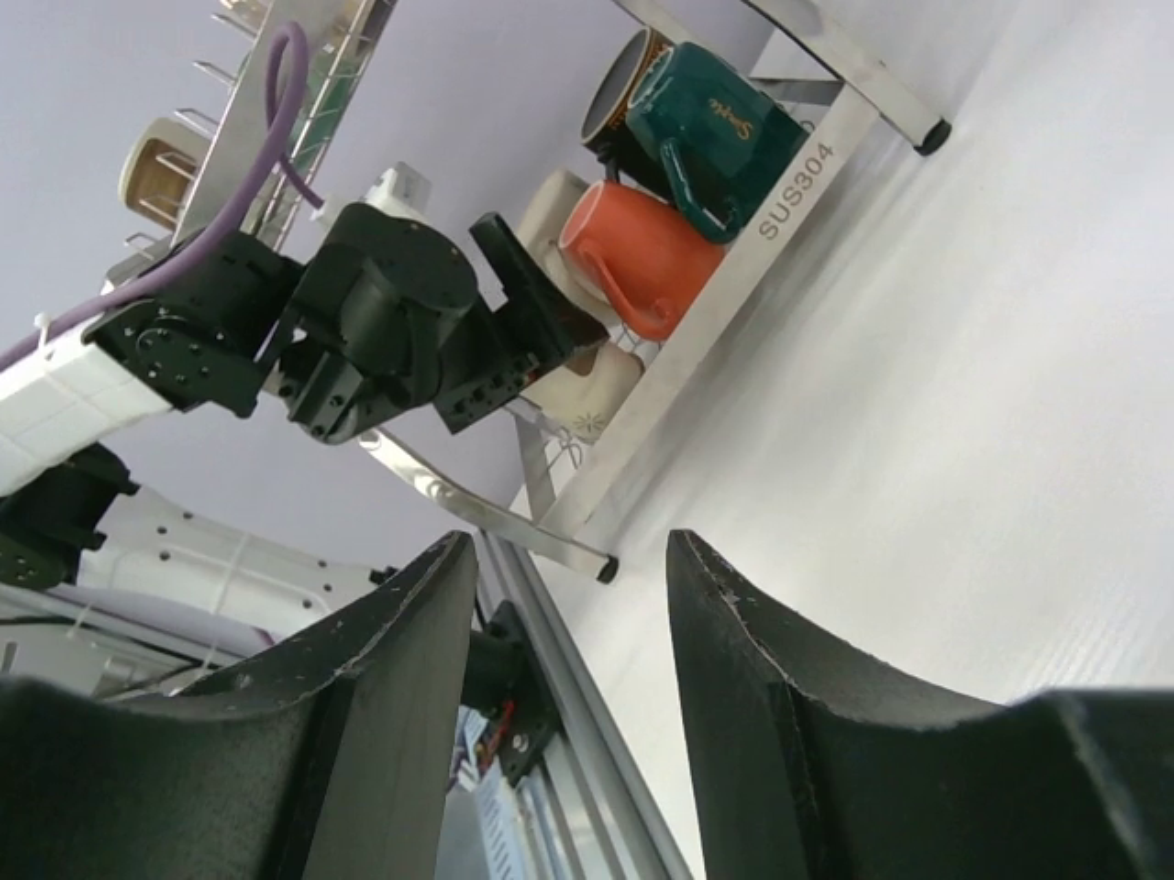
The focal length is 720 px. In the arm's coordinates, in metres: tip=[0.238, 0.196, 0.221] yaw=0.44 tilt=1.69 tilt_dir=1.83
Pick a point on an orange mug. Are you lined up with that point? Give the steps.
Orange mug: pixel (626, 239)
Spot straight below the gripper: (1110, 814)
Error right in the image ≈ -0.047 m
Error up in the image ≈ 0.372 m
Image right, in the arm's axes = (cos(yaw), sin(yaw)) = (cos(0.44), sin(0.44)) = (0.905, 0.426)
Image up, in the arm's axes = (-sin(yaw), cos(yaw)) = (-0.426, 0.905)
Move = error right × image right + error up × image up = -0.047 × (0.905, 0.426) + 0.372 × (-0.426, 0.905) = (-0.201, 0.317) m
Goal = tip + move = (0.238, 0.196) + (-0.201, 0.317) = (0.037, 0.513) m
Length of the move = √((-0.201)² + 0.317²) = 0.375 m
Lined up (within 0.02 m)? 0.375 ≥ 0.02, so no
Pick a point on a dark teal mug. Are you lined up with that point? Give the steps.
Dark teal mug: pixel (719, 136)
Spot straight below the gripper: (1110, 814)
Error right in the image ≈ 0.041 m (as if seen from straight overhead; perspective puts the point's pixel left of the landing spot)
Error up in the image ≈ 0.384 m
Image right, in the arm's axes = (cos(yaw), sin(yaw)) = (cos(0.44), sin(0.44)) = (0.905, 0.426)
Image up, in the arm's axes = (-sin(yaw), cos(yaw)) = (-0.426, 0.905)
Move = error right × image right + error up × image up = 0.041 × (0.905, 0.426) + 0.384 × (-0.426, 0.905) = (-0.126, 0.365) m
Goal = tip + move = (0.238, 0.196) + (-0.126, 0.365) = (0.112, 0.561) m
Length of the move = √((-0.126)² + 0.365²) = 0.386 m
Lined up (within 0.02 m)? 0.386 ≥ 0.02, so no
